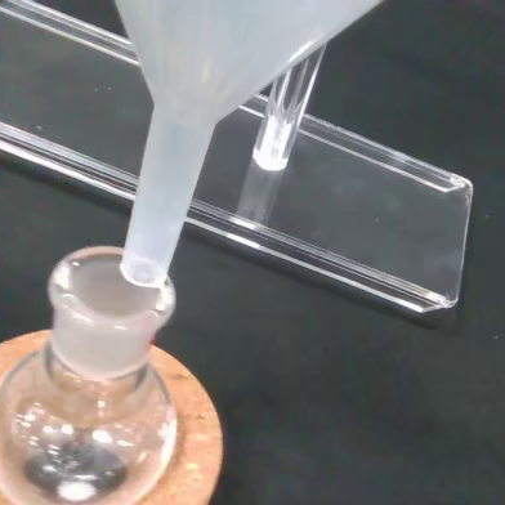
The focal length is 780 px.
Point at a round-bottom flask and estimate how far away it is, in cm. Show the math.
Pixel: (81, 425)
Endpoints: (26, 357), (176, 435)
Size in the image = sqrt((176 - 26)**2 + (435 - 357)**2) = 169 px
Actual size ~ 4.4 cm
Depth = focal length * actual size / size in the image = 780 * 4.4 / 169 = 20.3 cm
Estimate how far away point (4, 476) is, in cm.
19.8
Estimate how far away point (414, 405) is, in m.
0.302
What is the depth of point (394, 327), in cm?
32.6
